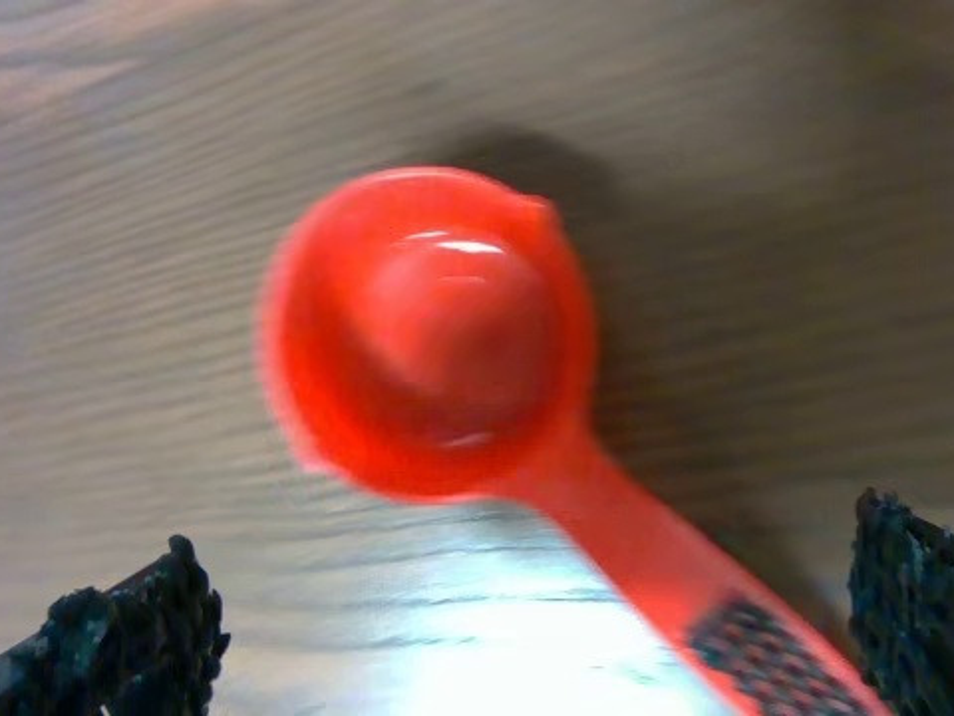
(1) gripper axis vs the scoop: inside 0.4 in? Yes or no?
Solution: no
(2) Looking down the gripper's axis, how far ahead of the tips is the scoop?
Solution: 2.7 in from the fingertips.
